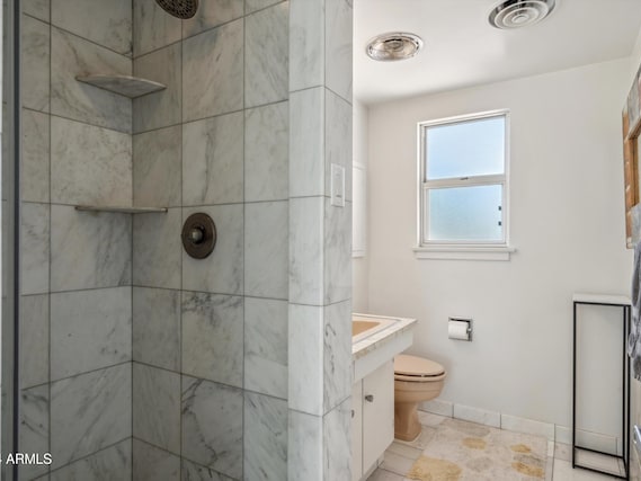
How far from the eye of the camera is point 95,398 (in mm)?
1459

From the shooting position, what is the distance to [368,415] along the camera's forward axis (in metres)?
1.88

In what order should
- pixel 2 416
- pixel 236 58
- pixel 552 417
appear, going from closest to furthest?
pixel 2 416 < pixel 236 58 < pixel 552 417

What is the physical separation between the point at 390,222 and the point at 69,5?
91.4 inches

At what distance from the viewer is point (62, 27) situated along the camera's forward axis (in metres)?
1.39

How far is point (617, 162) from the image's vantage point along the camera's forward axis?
2292 mm

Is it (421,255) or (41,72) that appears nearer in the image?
(41,72)

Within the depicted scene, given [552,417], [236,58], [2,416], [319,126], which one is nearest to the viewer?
[2,416]

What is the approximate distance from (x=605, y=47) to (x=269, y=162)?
7.10 feet

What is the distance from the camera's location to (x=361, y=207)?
3.06 metres

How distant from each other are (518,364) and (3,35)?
116 inches

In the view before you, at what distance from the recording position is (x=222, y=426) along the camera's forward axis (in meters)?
1.31

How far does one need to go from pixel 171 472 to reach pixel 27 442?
1.55 ft

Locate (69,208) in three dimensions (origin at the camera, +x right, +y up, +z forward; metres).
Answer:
(-0.90, 0.11, 1.41)

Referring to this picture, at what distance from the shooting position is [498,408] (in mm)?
2663

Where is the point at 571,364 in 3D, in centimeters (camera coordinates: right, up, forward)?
(161, -79, 244)

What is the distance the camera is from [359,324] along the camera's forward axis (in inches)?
87.4

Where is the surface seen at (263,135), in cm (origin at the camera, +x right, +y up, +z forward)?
(-18, 33, 124)

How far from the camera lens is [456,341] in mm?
2815

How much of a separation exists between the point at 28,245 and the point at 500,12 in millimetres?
2178

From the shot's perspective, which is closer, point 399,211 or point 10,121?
point 10,121

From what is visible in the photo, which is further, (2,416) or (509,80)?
(509,80)

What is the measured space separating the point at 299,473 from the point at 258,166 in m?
0.93
